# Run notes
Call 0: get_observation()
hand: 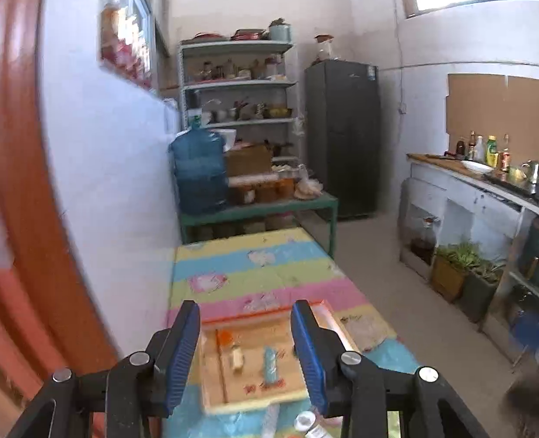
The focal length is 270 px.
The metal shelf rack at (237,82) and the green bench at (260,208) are 1.30 m apart.
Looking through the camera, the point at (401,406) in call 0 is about 0.06 m away.
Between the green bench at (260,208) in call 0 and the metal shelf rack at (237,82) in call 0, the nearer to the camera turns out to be the green bench.
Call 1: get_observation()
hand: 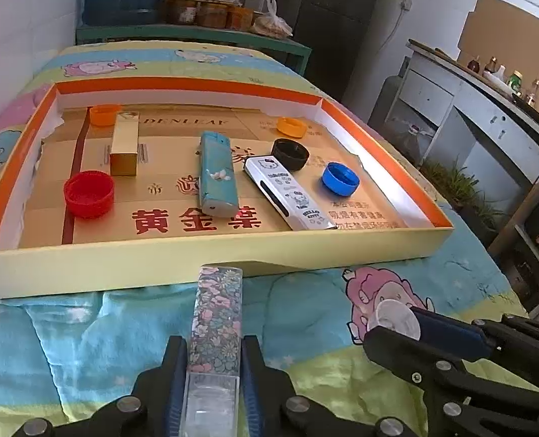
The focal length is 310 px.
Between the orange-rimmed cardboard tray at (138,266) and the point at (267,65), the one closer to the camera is the orange-rimmed cardboard tray at (138,266).
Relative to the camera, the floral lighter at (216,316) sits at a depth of 0.12 m.
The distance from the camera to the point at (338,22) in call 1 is 1.82 m.
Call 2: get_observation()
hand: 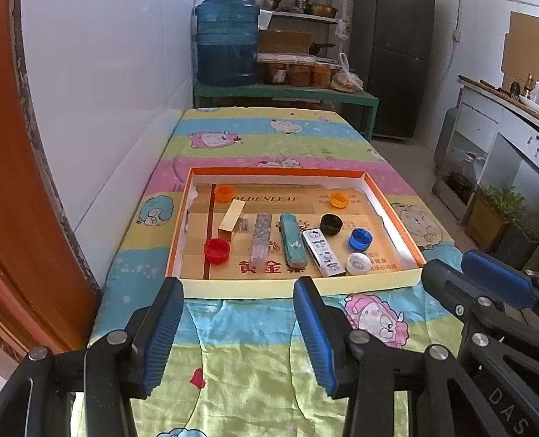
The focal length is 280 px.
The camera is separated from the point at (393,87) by 1.91 m.
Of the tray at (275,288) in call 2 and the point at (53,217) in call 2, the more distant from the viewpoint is the tray at (275,288) in call 2.
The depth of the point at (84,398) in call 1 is 0.09 m.
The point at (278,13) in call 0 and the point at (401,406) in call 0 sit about 2.96 m from each other.
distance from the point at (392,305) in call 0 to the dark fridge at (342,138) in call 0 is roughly 1.44 m
